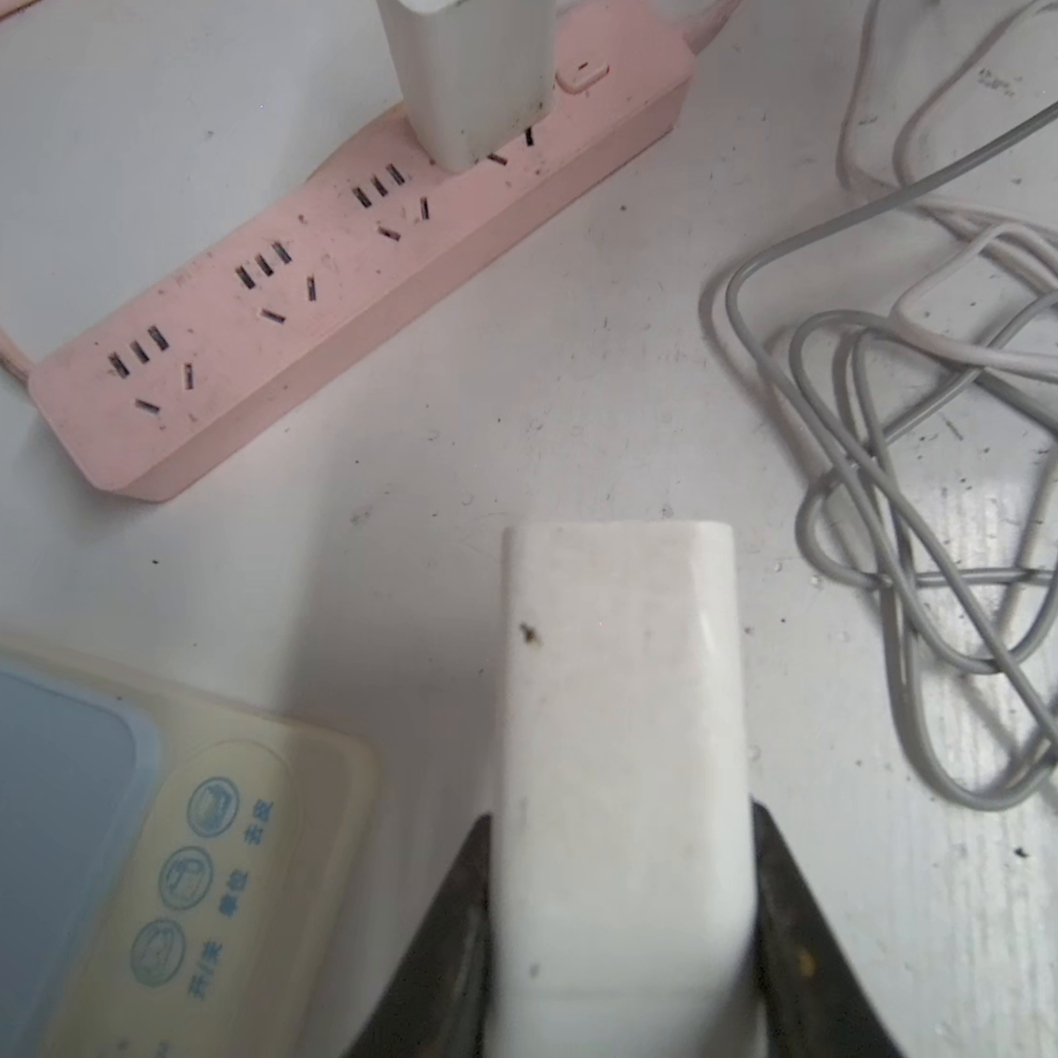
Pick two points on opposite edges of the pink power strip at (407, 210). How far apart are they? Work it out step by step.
True size ~ 22.9 cm
Endpoints: (70, 455), (668, 22)
Size in pixels = sqrt((668 - 70)**2 + (455 - 22)**2) = 738 px
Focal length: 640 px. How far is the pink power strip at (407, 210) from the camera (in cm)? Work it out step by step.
Distance = focal length * true size / size in pixels = 640 * 22.9 / 738 = 19.9 cm
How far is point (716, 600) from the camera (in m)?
0.080
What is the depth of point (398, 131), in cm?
20.7
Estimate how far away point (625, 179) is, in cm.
24.1
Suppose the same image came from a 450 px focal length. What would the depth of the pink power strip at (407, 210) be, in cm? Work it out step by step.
Distance = focal length * true size / size in pixels = 450 * 22.9 / 738 = 14.0 cm
